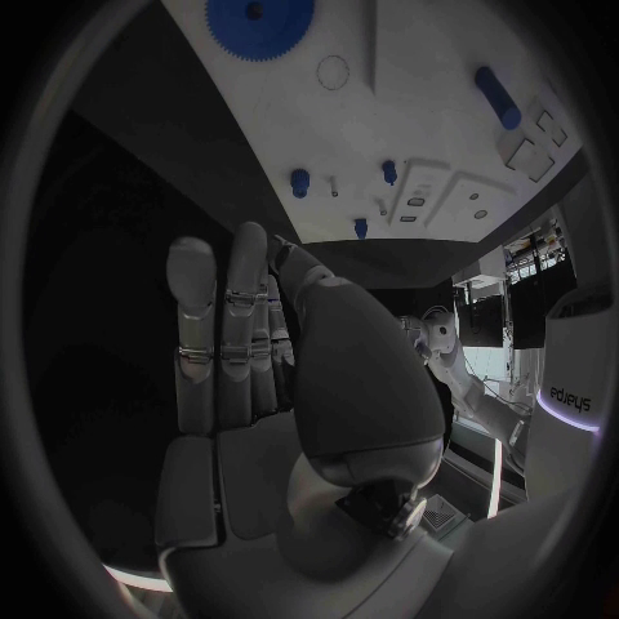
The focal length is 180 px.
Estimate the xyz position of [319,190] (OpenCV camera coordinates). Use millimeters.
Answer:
(17, -119, 198)

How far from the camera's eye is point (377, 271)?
0.48m

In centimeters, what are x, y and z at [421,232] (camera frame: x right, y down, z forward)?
(20.9, -11.0, 26.3)

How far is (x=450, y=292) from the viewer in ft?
3.83

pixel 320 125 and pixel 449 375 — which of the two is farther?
pixel 449 375

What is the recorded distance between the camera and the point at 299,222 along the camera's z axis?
0.871 ft

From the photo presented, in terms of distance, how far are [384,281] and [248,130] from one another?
1.861 feet

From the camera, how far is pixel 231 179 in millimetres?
177

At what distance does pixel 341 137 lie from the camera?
129mm

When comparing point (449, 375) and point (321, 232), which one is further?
point (449, 375)

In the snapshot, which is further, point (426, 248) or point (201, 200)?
point (426, 248)

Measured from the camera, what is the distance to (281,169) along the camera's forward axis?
166 millimetres

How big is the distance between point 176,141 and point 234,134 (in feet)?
0.21

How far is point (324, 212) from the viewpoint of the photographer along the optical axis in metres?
0.24

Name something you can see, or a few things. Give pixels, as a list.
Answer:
- gear (259, 25)
- board (426, 90)

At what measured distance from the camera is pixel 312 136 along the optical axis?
0.425 feet

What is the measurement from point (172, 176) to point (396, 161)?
25.9 cm

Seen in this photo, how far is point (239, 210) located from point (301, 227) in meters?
0.10
